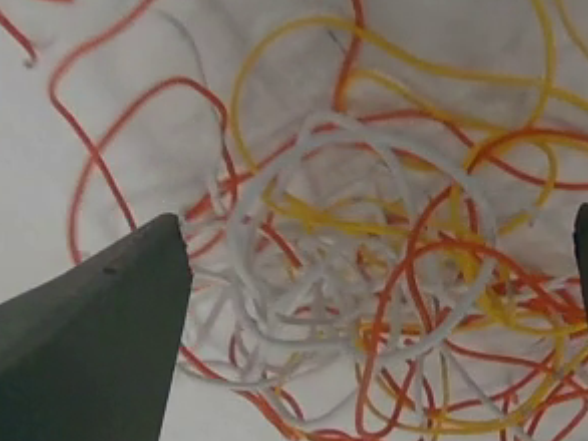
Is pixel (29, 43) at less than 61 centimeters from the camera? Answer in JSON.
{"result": true}
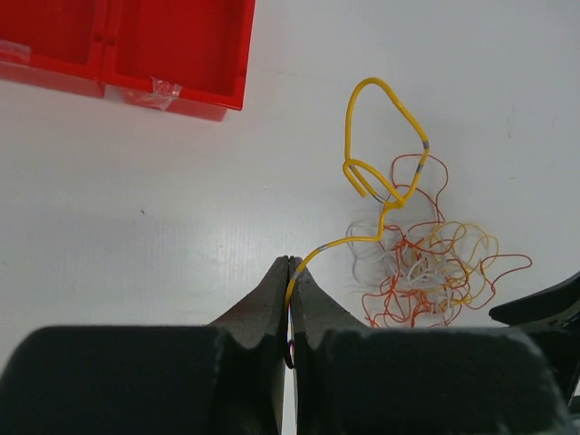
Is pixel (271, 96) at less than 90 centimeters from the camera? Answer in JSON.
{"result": true}
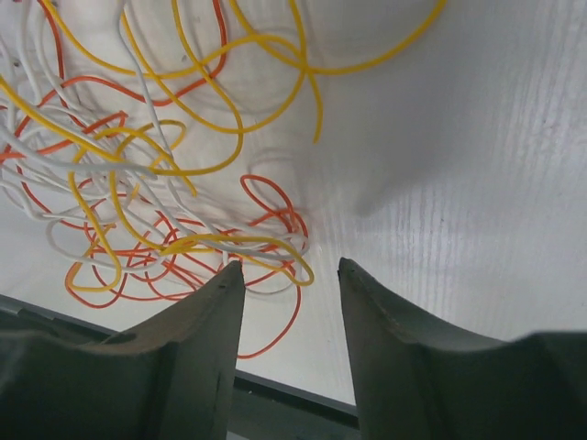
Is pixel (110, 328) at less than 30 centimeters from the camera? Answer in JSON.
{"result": false}
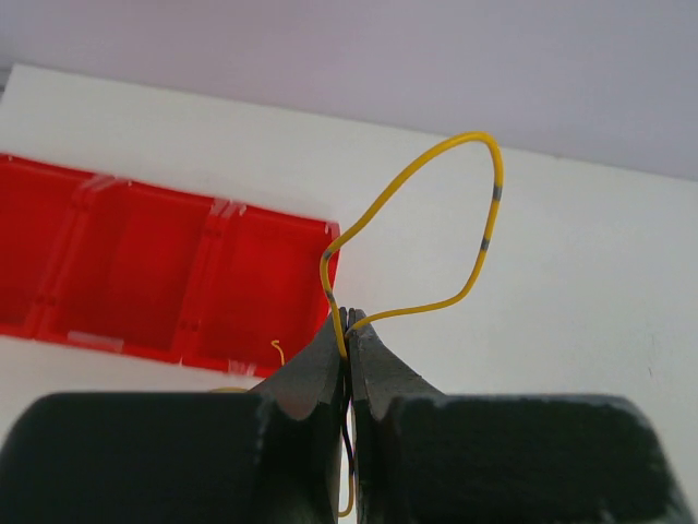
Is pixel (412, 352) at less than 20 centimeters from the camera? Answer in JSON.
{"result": false}
